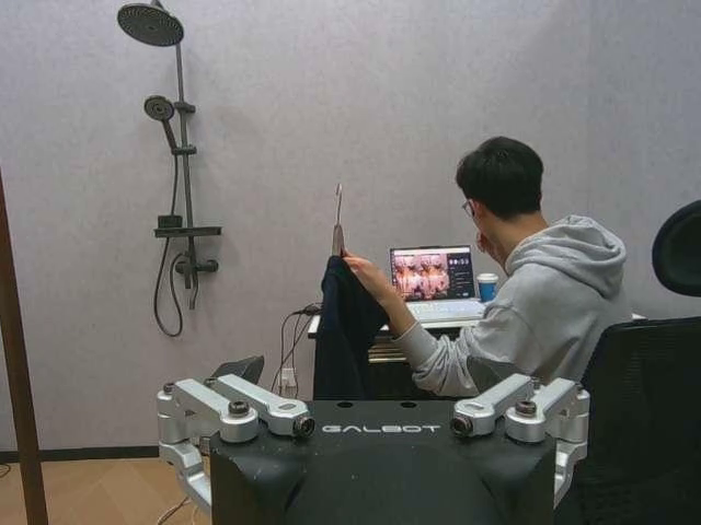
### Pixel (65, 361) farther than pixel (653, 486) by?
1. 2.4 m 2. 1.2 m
2.

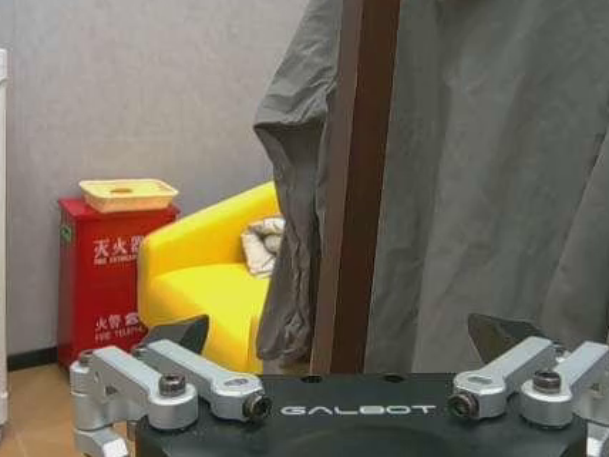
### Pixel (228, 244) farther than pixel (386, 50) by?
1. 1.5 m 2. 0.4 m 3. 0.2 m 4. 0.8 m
1.

